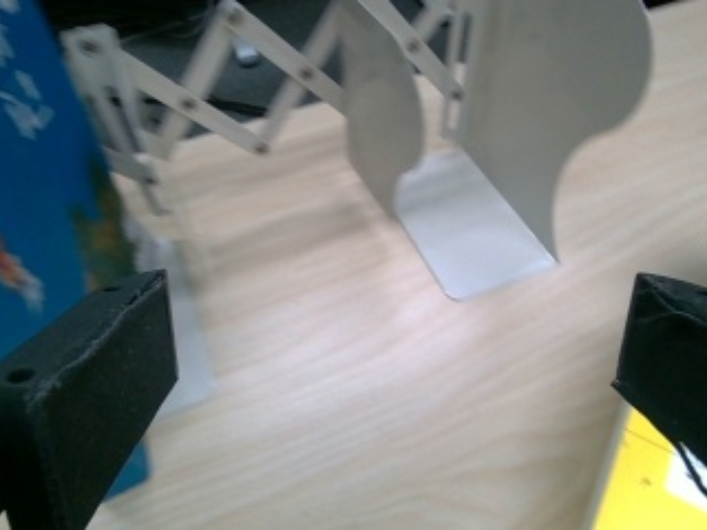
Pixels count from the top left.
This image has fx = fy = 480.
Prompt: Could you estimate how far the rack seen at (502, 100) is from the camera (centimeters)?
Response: approximately 33.3 centimeters

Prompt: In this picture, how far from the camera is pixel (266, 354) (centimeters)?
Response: approximately 30.1 centimeters

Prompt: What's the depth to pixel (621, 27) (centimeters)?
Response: approximately 22.7 centimeters

